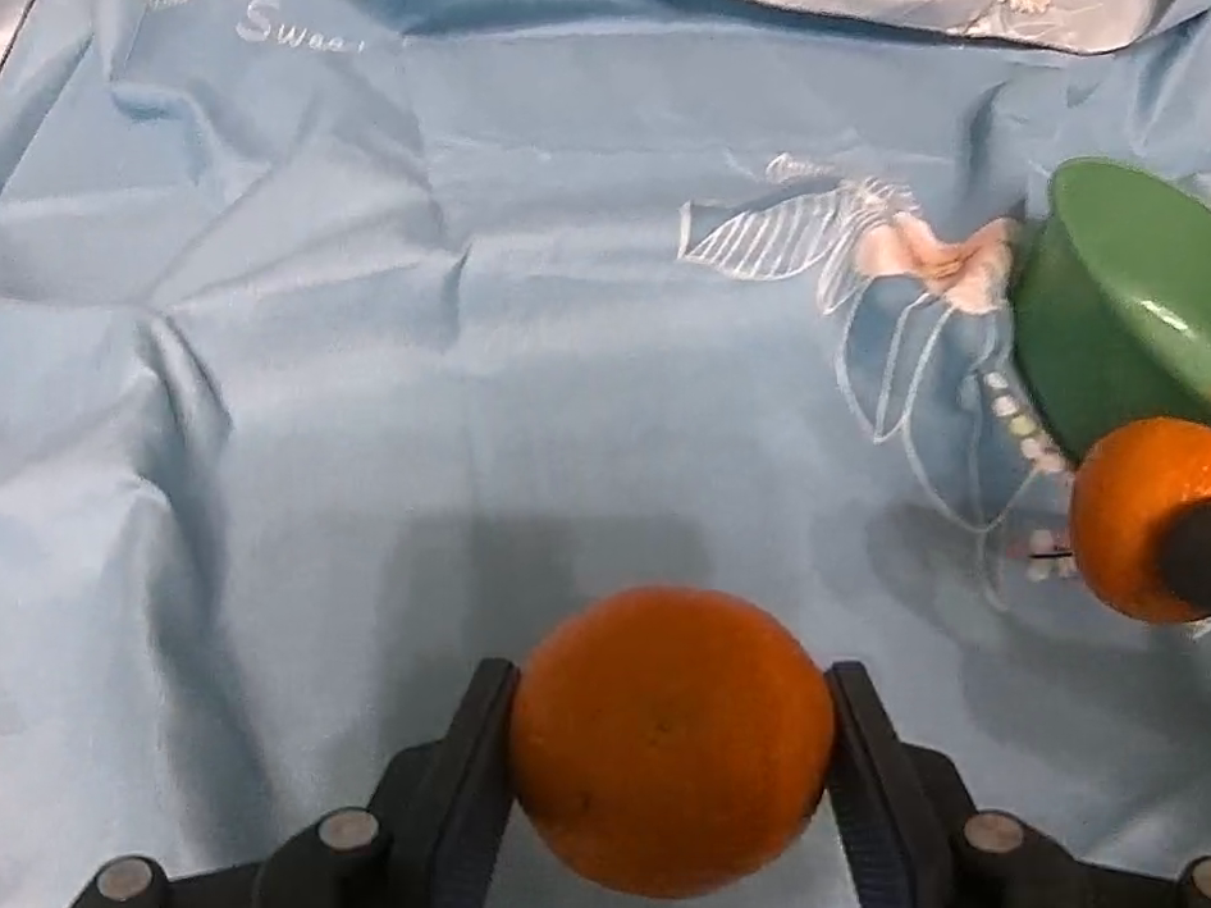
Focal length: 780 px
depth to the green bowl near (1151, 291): 36.8 cm
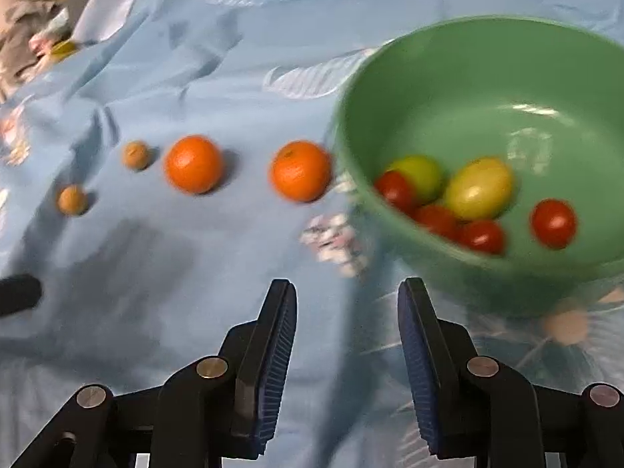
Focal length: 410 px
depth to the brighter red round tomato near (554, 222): 20.7 cm
